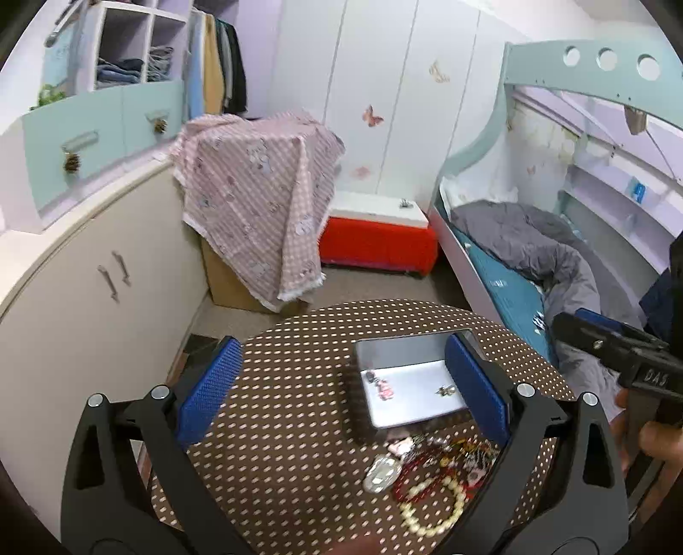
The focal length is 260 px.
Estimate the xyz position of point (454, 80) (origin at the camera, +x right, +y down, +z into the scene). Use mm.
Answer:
(657, -1085, 1176)

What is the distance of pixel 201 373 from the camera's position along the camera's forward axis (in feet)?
0.251

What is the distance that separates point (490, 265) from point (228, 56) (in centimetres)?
156.6

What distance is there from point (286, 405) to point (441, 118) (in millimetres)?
1625

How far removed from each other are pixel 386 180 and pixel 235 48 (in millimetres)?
1186

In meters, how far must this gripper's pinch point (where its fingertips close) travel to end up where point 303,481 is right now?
0.173

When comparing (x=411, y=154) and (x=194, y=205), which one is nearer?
(x=194, y=205)

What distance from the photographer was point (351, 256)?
148.2 centimetres

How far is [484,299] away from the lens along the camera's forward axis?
3.175ft

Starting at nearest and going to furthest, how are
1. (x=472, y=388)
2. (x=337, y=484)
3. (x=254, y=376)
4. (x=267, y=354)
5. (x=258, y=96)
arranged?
(x=472, y=388), (x=337, y=484), (x=254, y=376), (x=267, y=354), (x=258, y=96)

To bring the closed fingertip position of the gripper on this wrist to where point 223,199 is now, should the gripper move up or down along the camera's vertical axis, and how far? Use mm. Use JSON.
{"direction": "up", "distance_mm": 270}

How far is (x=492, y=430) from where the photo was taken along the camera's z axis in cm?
6.0

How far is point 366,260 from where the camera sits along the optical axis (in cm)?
150.3

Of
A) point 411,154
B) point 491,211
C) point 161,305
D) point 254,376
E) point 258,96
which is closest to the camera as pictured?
point 254,376

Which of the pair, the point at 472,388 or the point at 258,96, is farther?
the point at 258,96

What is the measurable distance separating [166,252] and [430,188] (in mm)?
1513

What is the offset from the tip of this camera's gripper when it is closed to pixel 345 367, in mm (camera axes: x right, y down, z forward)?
(3, 85, 161)

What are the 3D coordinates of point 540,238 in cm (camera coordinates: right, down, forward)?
(98.6, -13.2, 104.3)

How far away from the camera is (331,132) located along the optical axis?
4.081 feet

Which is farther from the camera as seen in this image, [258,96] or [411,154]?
[411,154]

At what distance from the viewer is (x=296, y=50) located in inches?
42.70

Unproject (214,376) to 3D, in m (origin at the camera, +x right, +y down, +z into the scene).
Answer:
(-0.047, 0.041, 0.082)

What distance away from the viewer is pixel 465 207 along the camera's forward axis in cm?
134.0

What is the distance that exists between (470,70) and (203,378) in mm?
1786

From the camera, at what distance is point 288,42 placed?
1.050m

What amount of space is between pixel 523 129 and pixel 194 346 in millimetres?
2291

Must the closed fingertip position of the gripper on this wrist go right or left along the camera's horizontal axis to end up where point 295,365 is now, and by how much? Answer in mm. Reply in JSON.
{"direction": "left", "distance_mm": 55}
